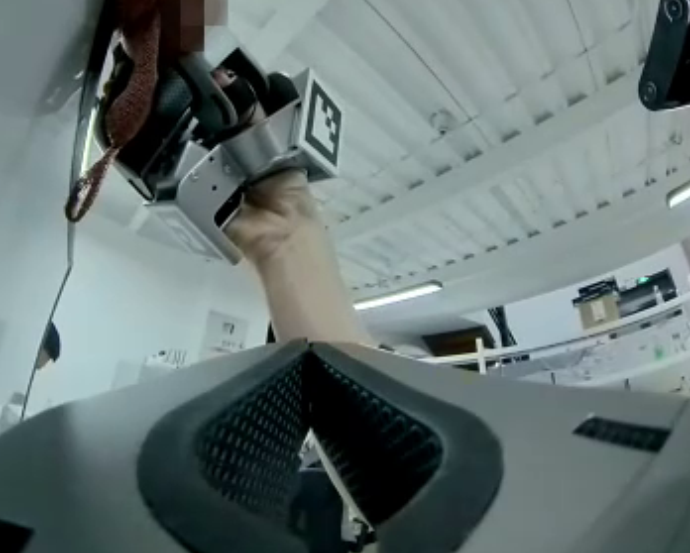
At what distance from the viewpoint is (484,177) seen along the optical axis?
1871 mm

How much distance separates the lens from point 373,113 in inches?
60.89

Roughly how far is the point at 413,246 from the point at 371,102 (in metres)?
1.98

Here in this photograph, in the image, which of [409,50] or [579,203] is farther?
[579,203]

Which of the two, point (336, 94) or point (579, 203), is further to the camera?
point (579, 203)

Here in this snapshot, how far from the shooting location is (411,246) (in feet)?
10.66

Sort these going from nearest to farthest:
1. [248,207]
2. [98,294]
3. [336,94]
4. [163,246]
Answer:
[248,207]
[336,94]
[98,294]
[163,246]

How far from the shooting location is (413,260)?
3622 mm

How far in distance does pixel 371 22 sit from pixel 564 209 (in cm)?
257.8

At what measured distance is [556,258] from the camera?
3139mm

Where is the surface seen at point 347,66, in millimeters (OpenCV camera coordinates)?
(36, -1035, 1246)

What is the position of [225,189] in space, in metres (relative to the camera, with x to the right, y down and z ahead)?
(-0.077, -0.054, 0.177)

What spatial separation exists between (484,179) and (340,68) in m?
1.22

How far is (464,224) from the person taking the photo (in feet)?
9.19

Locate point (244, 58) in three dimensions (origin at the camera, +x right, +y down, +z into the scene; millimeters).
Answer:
(-64, -138, 151)

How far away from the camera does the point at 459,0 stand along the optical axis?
0.91m

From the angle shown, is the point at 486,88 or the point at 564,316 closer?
the point at 486,88

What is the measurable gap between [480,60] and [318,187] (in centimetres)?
145.3

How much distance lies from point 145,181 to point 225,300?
10.668 feet

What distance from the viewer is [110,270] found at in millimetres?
2452

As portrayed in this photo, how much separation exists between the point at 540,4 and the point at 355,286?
4.03m

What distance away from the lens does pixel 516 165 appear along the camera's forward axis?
1722 millimetres

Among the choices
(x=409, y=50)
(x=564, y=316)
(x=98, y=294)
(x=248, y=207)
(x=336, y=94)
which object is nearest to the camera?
(x=248, y=207)
